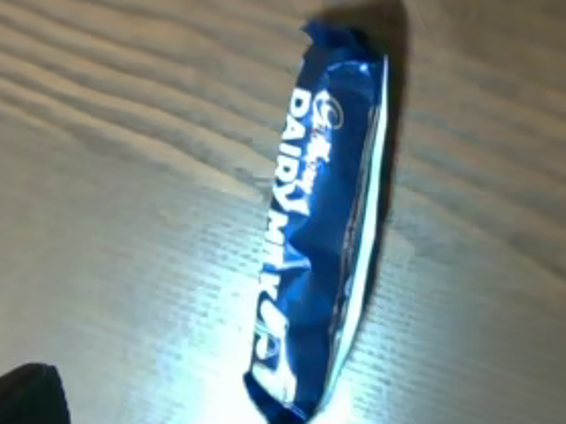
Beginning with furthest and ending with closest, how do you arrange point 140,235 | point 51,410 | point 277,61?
1. point 140,235
2. point 277,61
3. point 51,410

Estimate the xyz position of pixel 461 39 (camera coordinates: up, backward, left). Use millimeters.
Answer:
(60, -219, -62)

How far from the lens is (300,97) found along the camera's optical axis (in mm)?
216

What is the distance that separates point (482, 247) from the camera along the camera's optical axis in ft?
0.759

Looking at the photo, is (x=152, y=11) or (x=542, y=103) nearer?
(x=542, y=103)

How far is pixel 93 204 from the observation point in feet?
0.879

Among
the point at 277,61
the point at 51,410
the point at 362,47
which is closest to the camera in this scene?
the point at 51,410

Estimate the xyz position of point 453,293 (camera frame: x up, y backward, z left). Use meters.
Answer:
(-0.030, -0.238, -0.063)

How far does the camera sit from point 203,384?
0.890 ft

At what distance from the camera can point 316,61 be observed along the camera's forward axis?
0.214 metres

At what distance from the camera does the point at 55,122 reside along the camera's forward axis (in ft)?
0.870

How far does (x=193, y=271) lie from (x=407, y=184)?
3.55 inches

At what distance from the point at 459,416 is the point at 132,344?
0.132m

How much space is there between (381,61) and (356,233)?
59mm

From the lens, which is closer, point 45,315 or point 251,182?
point 251,182

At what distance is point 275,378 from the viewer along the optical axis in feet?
0.768

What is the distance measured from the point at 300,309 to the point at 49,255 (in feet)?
0.370

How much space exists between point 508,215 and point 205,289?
0.119m

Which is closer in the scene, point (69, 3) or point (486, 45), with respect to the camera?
point (486, 45)

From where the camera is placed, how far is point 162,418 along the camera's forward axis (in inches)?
10.99

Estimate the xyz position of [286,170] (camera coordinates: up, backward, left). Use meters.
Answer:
(0.014, -0.221, -0.002)

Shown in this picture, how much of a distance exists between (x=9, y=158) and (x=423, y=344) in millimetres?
178

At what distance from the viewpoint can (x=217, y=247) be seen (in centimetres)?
25.8
